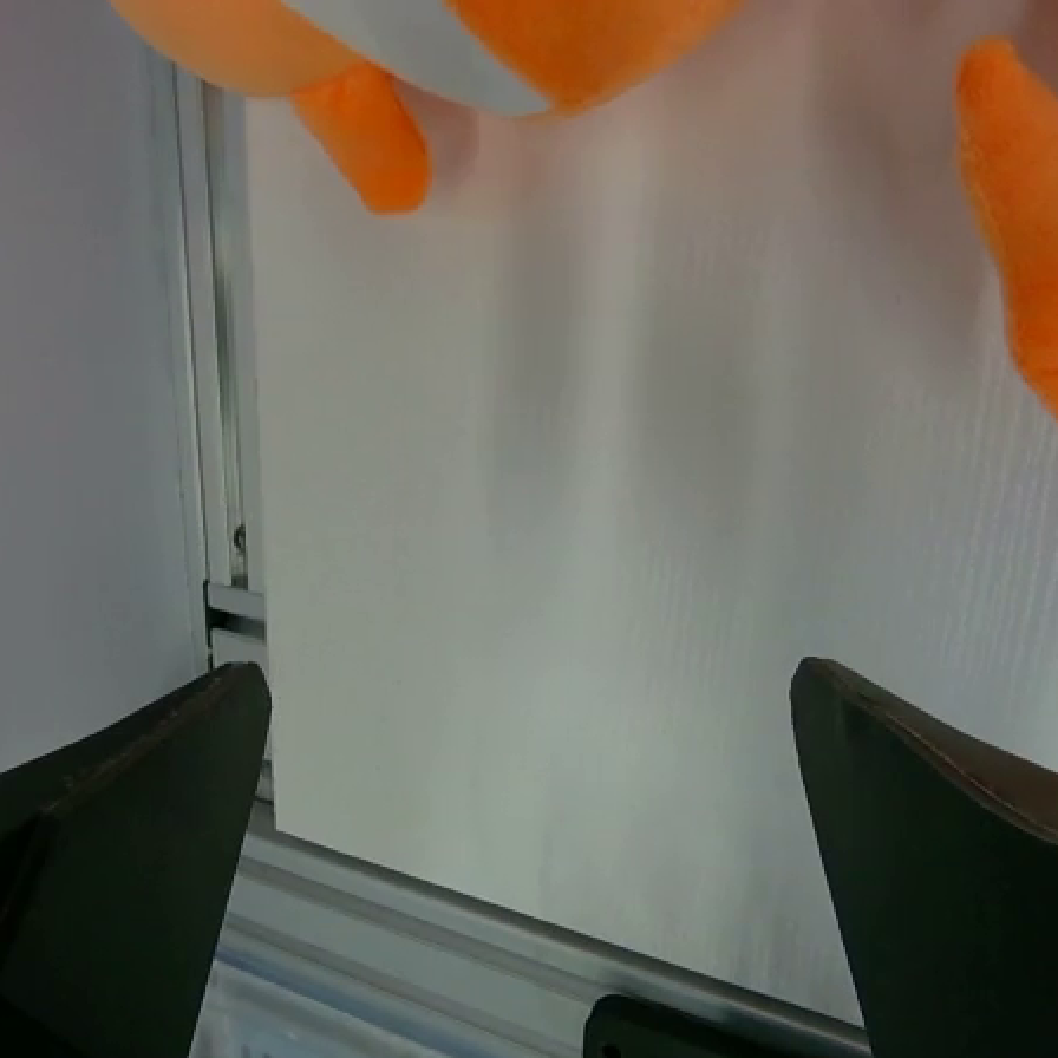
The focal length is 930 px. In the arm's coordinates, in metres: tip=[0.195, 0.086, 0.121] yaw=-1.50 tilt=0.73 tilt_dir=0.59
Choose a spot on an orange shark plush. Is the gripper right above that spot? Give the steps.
Orange shark plush: pixel (494, 55)
Going straight down, the gripper lands at: (694, 546)
Gap right in the picture ≈ -0.017 m
Gap up in the picture ≈ 0.100 m
Picture right, in the arm's axes = (cos(yaw), sin(yaw)) = (cos(-1.50), sin(-1.50)) = (0.071, -0.997)
Picture up, in the arm's axes = (-sin(yaw), cos(yaw)) = (0.997, 0.071)
Move = gap right · picture right + gap up · picture up = -0.017 · (0.071, -0.997) + 0.100 · (0.997, 0.071) = (0.098, 0.024) m
Goal = tip + move = (0.195, 0.086) + (0.098, 0.024) = (0.293, 0.110) m
Distance to move = √(0.098² + 0.024²) = 0.101 m
Lined up (within 0.02 m)? 0.101 ≥ 0.02, so no
